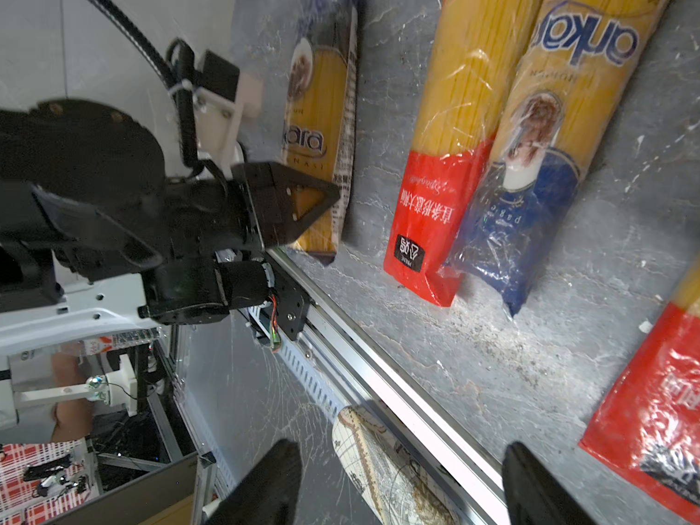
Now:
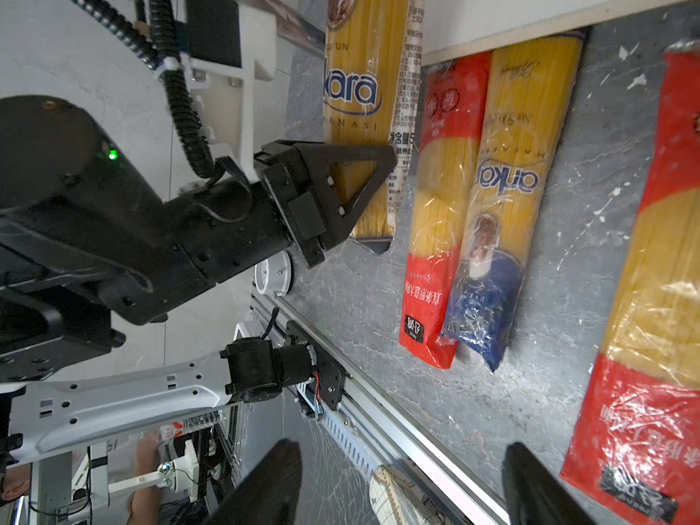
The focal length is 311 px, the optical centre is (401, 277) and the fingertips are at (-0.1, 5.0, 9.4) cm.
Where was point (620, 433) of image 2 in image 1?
[687, 410]
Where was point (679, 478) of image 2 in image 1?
out of view
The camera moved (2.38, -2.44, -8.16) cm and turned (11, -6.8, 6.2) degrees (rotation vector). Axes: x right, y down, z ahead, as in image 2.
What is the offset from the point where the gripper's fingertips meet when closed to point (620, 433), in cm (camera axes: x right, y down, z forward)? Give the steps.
Match in image 1: (687, 410)
Lens distortion: small
With the camera's turn undone = (687, 410) rotated by (-11, 6.8, -6.2) degrees = (824, 470)
Disparity in x = 824 - 620 = 204 px
Pixels from centre = 824 - 401 = 423 px
Depth = (focal length · move right - pixels from centre · move ahead) / disparity = (311 · 2.38 - 423 · (-8.16)) / 204 = (740.18 - (-3451.68)) / 204 = 4191.86 / 204 = 20.5 cm
Right of the camera ≈ 14.5 cm
Down from the camera ≈ 9.7 cm
From the fingertips = (right, down, depth) - fingertips = (14.5, 9.7, 20.5) - (-0.1, 5.0, 9.4) = (14.6, 4.7, 11.1) cm
Between the fingers? no
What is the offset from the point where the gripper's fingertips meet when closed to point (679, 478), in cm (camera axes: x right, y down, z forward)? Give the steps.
Match in image 1: out of view, so can't triangulate
Depth by eye ≈ 19.1 cm
Right of the camera ≈ 17.2 cm
Down from the camera ≈ 11.6 cm
From the fingertips = (right, down, depth) - fingertips = (17.2, 11.6, 19.1) - (-0.1, 5.0, 9.4) = (17.3, 6.6, 9.7) cm
Between the fingers? no
